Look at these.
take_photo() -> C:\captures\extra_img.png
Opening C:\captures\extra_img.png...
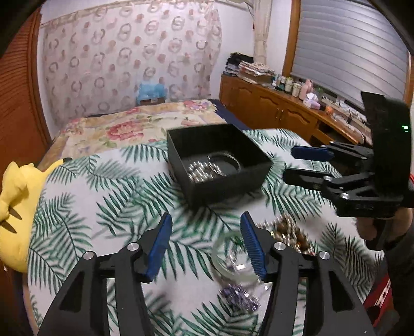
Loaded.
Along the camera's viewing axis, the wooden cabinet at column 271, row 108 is 1.383 metres out.
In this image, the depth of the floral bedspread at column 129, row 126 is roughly 0.971 metres.
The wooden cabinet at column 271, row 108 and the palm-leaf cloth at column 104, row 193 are 1.582 metres apart.
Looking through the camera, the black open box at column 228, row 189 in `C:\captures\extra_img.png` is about 0.212 metres away.
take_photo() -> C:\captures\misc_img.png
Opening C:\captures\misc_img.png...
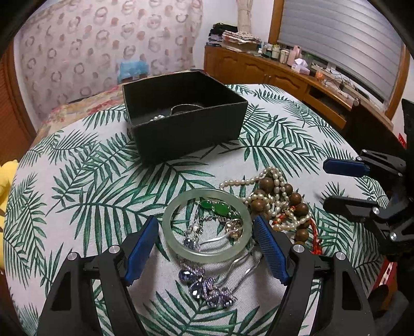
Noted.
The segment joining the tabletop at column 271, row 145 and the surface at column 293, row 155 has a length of 0.034 metres.
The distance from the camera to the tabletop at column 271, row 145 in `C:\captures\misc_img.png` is 0.208 metres.
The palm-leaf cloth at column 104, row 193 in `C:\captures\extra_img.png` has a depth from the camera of 0.212 metres.
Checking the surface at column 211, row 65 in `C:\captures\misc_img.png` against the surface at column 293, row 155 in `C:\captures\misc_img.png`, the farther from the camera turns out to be the surface at column 211, row 65 in `C:\captures\misc_img.png`.
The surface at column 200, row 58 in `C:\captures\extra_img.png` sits 1.637 metres from the camera.
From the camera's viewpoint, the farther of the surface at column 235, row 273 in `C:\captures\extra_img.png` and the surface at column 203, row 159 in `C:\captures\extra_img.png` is the surface at column 203, row 159 in `C:\captures\extra_img.png`.
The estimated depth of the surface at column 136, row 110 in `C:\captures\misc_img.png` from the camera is 0.212 metres.
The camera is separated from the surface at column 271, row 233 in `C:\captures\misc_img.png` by 0.088 metres.
